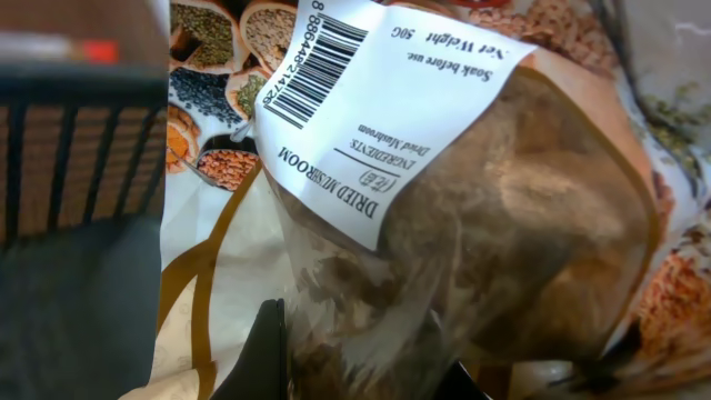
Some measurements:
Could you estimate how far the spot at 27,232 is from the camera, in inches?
15.0

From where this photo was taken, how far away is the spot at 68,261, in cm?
39.6

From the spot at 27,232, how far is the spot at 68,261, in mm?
49

